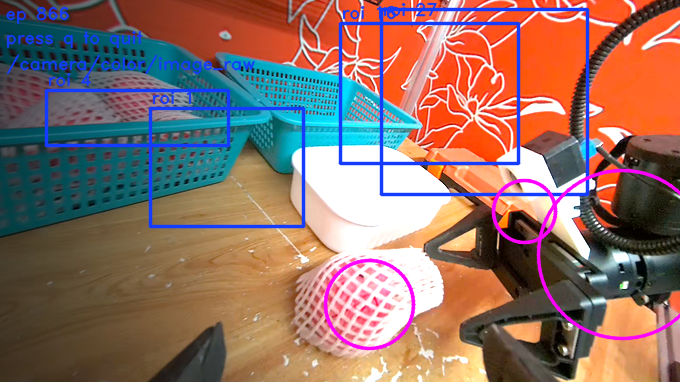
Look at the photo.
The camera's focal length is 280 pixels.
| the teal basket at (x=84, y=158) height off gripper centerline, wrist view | 0.2 cm up |
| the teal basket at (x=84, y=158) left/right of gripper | Left |
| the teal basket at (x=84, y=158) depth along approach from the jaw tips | 14.9 cm |
